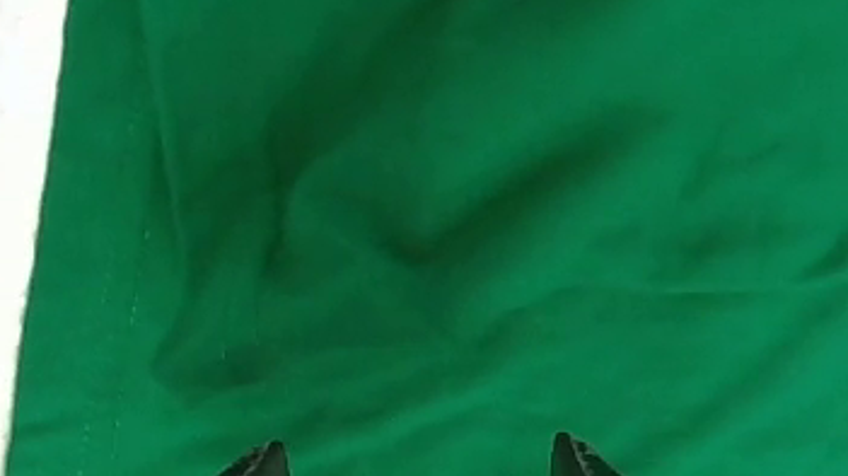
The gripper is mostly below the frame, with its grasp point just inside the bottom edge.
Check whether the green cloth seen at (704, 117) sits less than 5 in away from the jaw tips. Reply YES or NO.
YES
